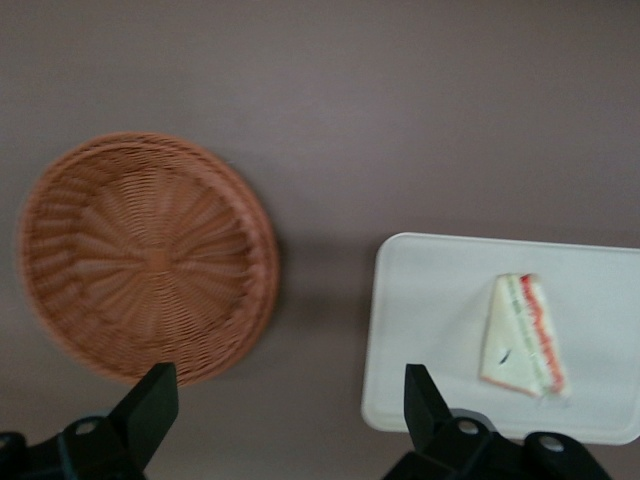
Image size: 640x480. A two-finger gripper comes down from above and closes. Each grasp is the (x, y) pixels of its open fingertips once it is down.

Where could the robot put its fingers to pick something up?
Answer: [[535, 403], [558, 331]]

